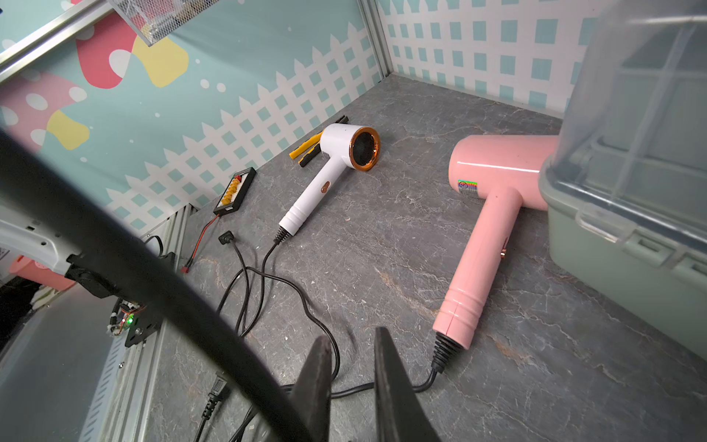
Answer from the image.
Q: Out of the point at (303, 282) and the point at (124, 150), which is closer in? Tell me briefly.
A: Going with the point at (303, 282).
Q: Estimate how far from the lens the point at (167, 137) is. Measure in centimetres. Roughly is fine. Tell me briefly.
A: Somewhere near 65 centimeters.
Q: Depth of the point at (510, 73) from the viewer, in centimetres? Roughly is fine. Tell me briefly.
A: Depth: 43 centimeters.
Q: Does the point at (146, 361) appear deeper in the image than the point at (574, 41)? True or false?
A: True.
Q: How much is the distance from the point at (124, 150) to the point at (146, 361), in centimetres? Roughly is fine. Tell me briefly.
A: About 50 centimeters.
